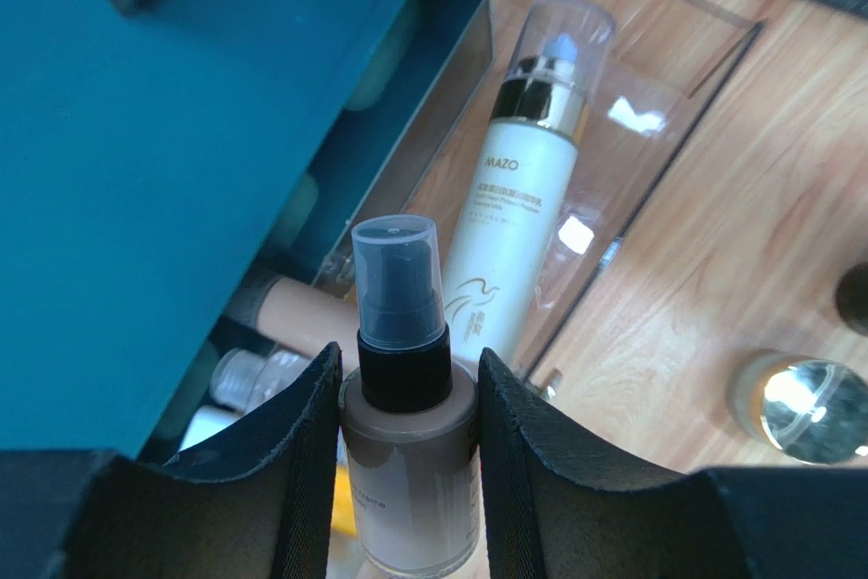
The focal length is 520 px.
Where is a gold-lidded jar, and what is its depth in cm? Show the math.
Location: (803, 400)
Opposite edges: (788, 455), (818, 359)
Size in pixels = sqrt((818 - 788)^2 + (455 - 359)^2) = 101 px
True size ≈ 5.3 cm
Depth = focal length * true size / size in pixels = 520 * 5.3 / 101 = 27.3 cm
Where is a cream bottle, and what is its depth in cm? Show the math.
Location: (527, 153)
Opposite edges: (476, 169), (564, 197)
Size in pixels = sqrt((564 - 476)^2 + (197 - 169)^2) = 92 px
True size ≈ 4.1 cm
Depth = focal length * true size / size in pixels = 520 * 4.1 / 92 = 23.2 cm
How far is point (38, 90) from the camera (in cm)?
22.9
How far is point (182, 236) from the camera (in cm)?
21.2
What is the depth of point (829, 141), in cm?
31.3
